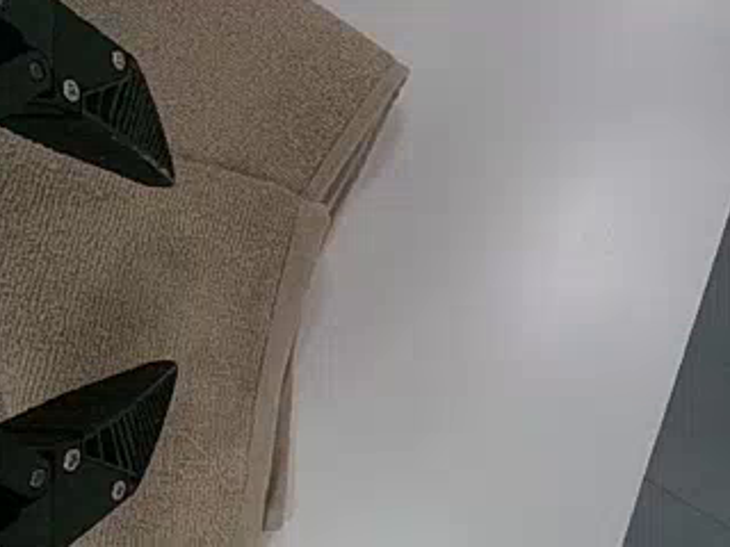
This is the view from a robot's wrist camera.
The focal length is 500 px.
The picture puts the spot at (388, 415) at a depth of 0.255 m.
From the lens, the spot at (213, 427) is about 0.209 m away.
In camera coordinates, the spot at (142, 267) has a depth of 0.204 m.
The nearer to the camera, of the spot at (12, 306) and the spot at (646, 386), is the spot at (12, 306).
